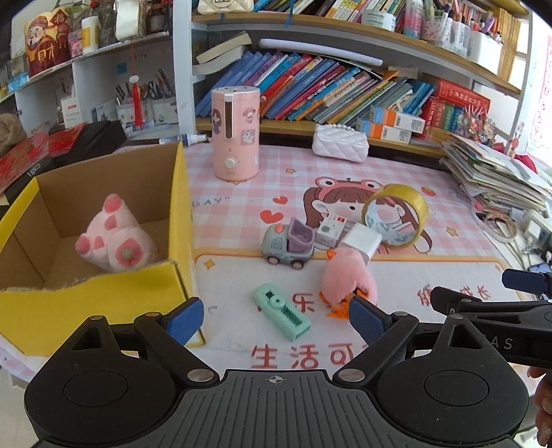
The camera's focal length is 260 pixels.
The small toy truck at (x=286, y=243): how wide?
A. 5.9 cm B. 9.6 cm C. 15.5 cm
A
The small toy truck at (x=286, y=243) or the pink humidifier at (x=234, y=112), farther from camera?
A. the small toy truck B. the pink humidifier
B
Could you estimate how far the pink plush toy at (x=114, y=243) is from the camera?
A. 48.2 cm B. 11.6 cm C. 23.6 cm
C
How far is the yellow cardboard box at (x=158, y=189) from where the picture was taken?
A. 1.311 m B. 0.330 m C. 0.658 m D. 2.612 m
B
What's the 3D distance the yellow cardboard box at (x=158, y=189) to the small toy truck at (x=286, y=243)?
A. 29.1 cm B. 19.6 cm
B
